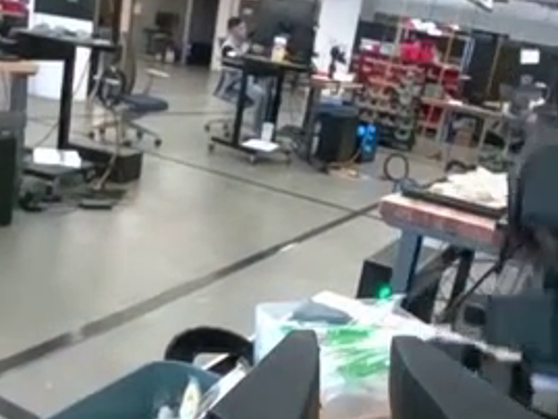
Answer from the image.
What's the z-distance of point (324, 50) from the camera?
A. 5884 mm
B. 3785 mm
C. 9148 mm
A

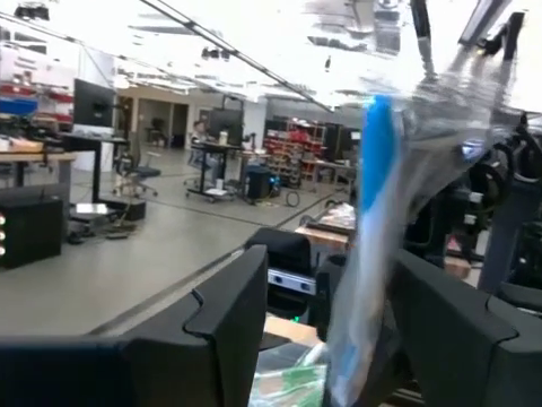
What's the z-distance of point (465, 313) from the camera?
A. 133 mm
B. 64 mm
B

